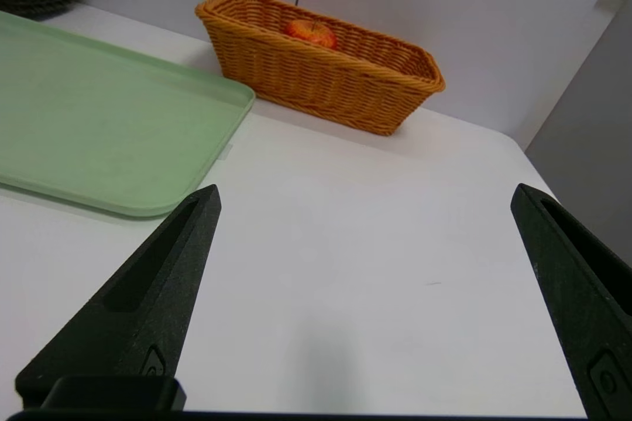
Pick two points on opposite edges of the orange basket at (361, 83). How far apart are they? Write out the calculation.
Actual size ≈ 25.5 cm
Opposite edges: (206, 28), (424, 99)
Size in pixels = √((424 − 206)² + (99 − 28)²) = 229 px
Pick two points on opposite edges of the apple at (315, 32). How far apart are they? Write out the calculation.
Actual size ≈ 6.5 cm
Opposite edges: (288, 24), (336, 39)
Size in pixels = √((336 − 288)² + (39 − 24)²) = 50 px
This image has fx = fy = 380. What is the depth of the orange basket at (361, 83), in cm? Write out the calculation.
Distance = focal length × actual size / size in pixels = 380 × 25.5 / 229 = 42.3 cm
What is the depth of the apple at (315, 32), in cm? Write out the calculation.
Distance = focal length × actual size / size in pixels = 380 × 6.5 / 50 = 49.4 cm
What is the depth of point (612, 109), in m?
0.69
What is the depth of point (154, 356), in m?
0.07
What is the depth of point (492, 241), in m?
0.37
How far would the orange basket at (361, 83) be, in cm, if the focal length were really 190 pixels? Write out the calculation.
Distance = focal length × actual size / size in pixels = 190 × 25.5 / 229 = 21.2 cm
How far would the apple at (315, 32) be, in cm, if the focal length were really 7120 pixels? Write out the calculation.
Distance = focal length × actual size / size in pixels = 7120 × 6.5 / 50 = 925.6 cm
